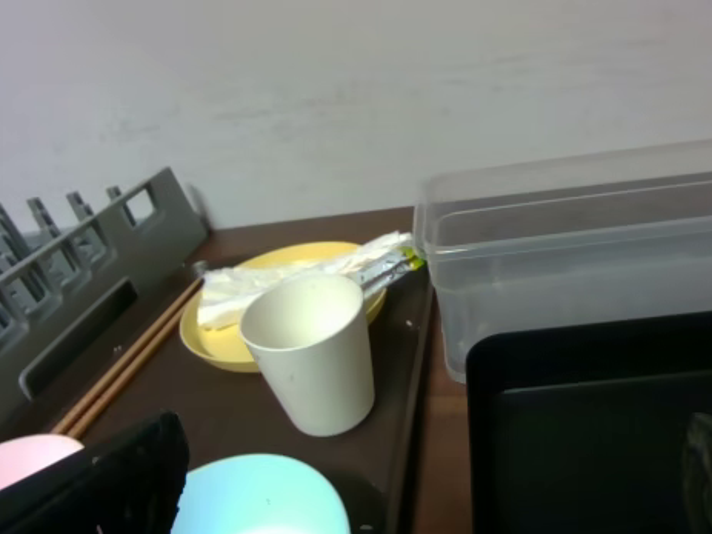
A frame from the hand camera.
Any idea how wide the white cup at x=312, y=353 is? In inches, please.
around 2.5 in
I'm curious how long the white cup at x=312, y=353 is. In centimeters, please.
around 10.3 cm
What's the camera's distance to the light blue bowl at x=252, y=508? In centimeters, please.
around 25.4 cm
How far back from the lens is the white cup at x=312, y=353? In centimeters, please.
around 26.9 cm
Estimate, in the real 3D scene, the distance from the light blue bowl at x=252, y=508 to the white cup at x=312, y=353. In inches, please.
around 3.3 in
